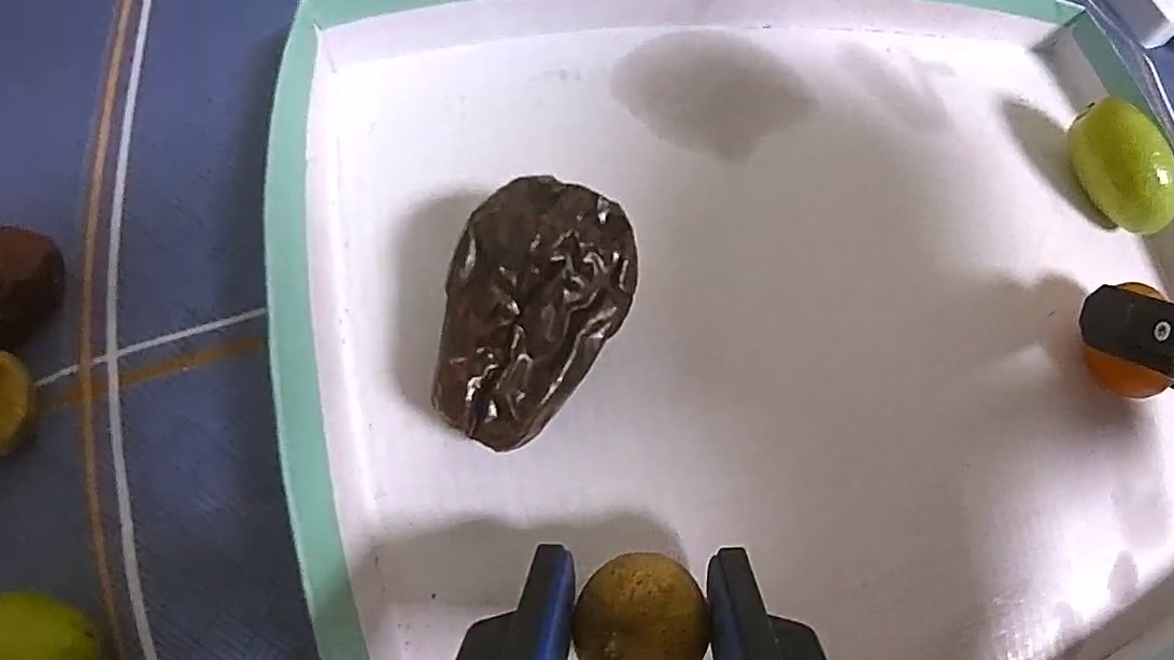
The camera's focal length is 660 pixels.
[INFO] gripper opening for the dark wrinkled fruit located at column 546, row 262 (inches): 1.3
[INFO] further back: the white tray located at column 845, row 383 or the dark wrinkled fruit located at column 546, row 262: white tray
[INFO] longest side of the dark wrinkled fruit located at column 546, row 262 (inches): 2.1
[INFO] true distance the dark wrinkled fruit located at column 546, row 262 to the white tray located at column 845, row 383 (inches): 3.2
